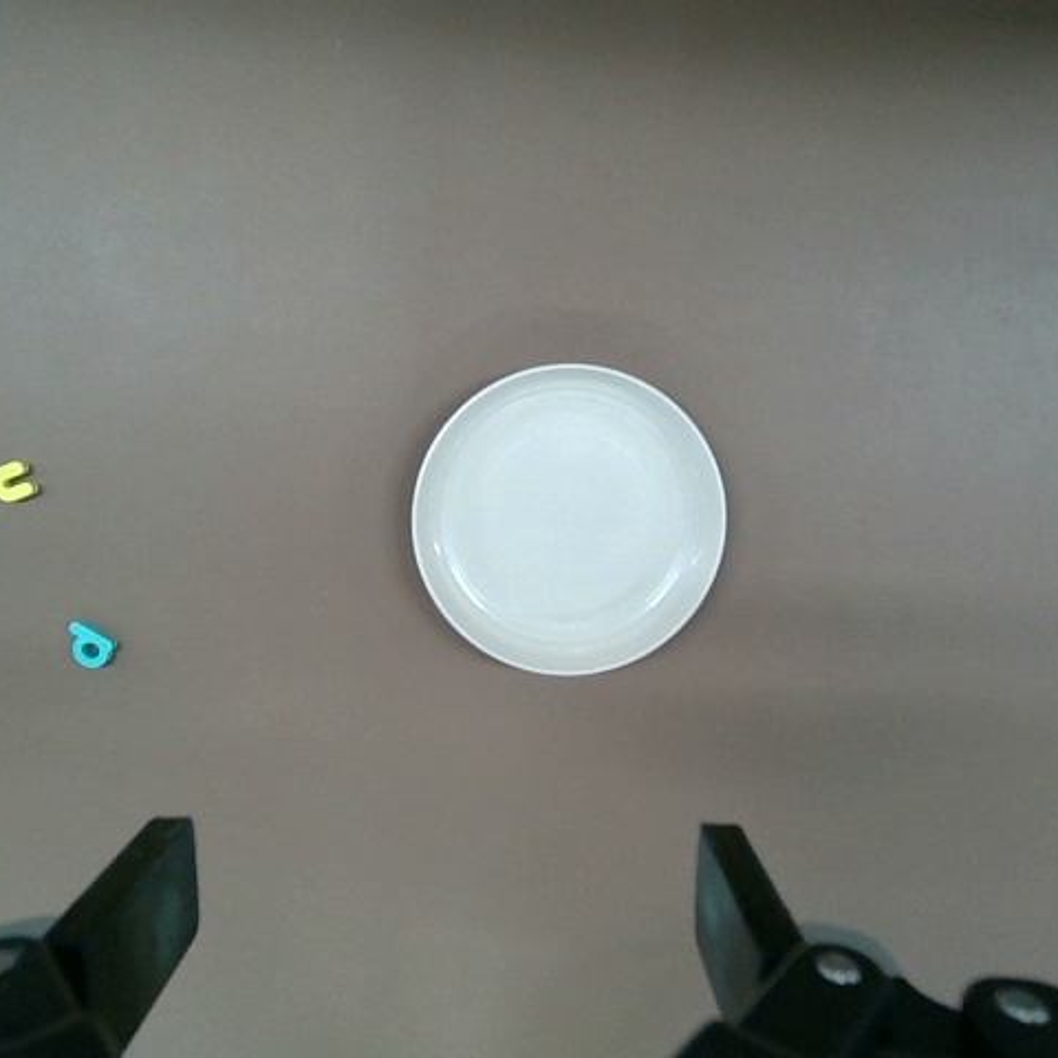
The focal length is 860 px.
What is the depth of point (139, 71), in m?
0.52
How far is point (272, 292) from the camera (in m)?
0.54
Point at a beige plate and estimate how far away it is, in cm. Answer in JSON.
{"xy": [569, 519], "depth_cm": 55.6}
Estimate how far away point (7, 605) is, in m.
0.57
